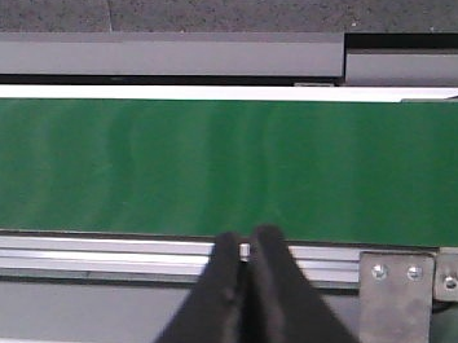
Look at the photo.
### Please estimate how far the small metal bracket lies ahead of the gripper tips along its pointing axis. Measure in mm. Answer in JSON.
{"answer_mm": 146}

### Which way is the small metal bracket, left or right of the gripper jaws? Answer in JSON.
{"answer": "right"}

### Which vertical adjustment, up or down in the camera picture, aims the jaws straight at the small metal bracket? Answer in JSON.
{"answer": "down"}

